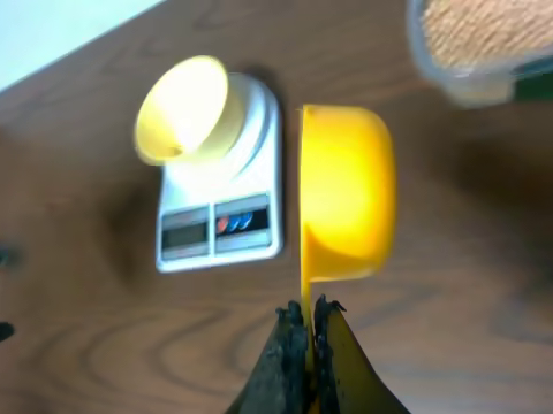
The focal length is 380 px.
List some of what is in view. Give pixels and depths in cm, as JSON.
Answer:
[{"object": "bowl", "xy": [183, 109], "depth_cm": 41.6}, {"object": "scoop", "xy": [346, 197], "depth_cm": 9.7}]

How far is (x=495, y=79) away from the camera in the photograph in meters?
0.248

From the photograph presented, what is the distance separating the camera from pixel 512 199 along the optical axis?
275mm

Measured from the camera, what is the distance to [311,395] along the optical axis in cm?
6.6

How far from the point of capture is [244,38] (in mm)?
499

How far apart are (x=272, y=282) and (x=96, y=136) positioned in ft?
1.339

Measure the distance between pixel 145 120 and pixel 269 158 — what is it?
142 mm

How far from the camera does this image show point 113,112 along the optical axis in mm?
596

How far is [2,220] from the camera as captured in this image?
0.648m

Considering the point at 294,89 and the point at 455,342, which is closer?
the point at 455,342

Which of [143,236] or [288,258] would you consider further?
[143,236]

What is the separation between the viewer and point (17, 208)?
0.638 meters

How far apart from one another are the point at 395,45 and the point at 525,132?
160 millimetres

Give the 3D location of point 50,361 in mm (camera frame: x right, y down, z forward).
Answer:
(-275, 189, 471)

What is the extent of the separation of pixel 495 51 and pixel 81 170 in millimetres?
561

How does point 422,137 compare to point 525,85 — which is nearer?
point 525,85

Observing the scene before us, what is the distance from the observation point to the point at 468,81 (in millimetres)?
255

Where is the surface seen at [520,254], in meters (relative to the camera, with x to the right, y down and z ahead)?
(0.177, 0.035, 0.260)
